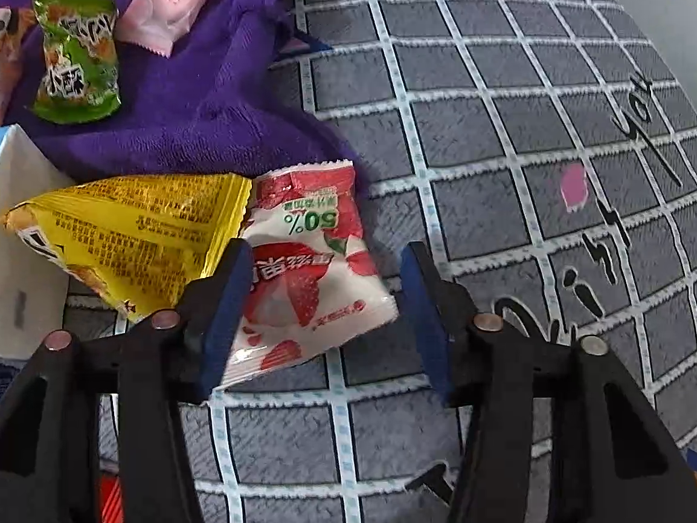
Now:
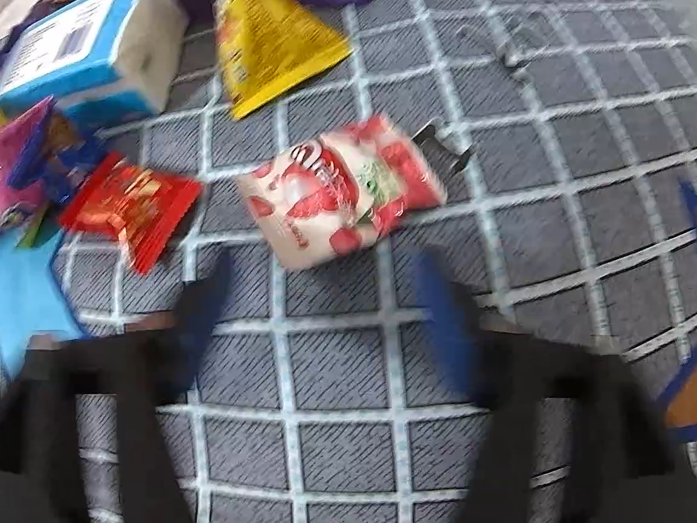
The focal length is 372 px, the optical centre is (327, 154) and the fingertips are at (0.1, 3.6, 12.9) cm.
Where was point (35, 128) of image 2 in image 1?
out of view
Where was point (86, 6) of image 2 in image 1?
out of view
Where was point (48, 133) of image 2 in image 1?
out of view
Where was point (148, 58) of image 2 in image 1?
[22, 298]
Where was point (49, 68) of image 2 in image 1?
out of view
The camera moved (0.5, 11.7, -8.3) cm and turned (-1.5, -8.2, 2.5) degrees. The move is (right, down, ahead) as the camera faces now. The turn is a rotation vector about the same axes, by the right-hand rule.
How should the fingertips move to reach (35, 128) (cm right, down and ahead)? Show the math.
Same point in image 1: out of view, so can't triangulate
Depth ≈ 16.1 cm
Right of the camera ≈ -16.4 cm
Down from the camera ≈ -1.5 cm
Offset = (right, down, depth) - fingertips = (-16.4, -1.5, 16.1) - (0.1, 3.6, 12.9) = (-16.5, -5.1, 3.2) cm
Between the fingers? no
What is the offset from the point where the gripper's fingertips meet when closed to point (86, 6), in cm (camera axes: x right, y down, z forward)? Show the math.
Same point in image 1: out of view, so can't triangulate
Depth ≈ 20.0 cm
Right of the camera ≈ -16.5 cm
Down from the camera ≈ -10.1 cm
Offset = (right, down, depth) - fingertips = (-16.5, -10.1, 20.0) - (0.1, 3.6, 12.9) = (-16.6, -13.7, 7.1) cm
Between the fingers? no
